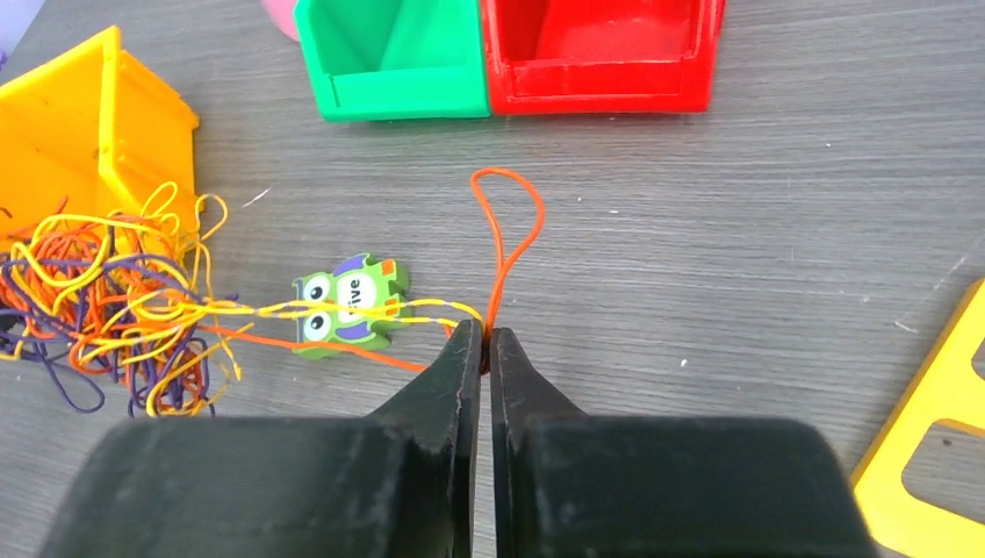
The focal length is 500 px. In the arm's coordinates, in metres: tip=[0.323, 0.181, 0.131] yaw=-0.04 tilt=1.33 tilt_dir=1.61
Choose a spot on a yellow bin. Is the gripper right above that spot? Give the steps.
Yellow bin: pixel (117, 133)
Spot straight below the gripper: (557, 410)
Gap right in the image ≈ -0.258 m
Gap up in the image ≈ 0.170 m
Image right, in the arm's axes = (cos(yaw), sin(yaw)) = (cos(-0.04), sin(-0.04)) = (0.999, -0.040)
Image up, in the arm's axes = (-sin(yaw), cos(yaw)) = (0.040, 0.999)
Move = gap right × image right + gap up × image up = -0.258 × (0.999, -0.040) + 0.170 × (0.040, 0.999) = (-0.251, 0.180) m
Goal = tip + move = (0.323, 0.181) + (-0.251, 0.180) = (0.072, 0.361) m
Distance to move = √((-0.251)² + 0.180²) = 0.309 m
Lined up (within 0.02 m)? 0.309 ≥ 0.02, so no
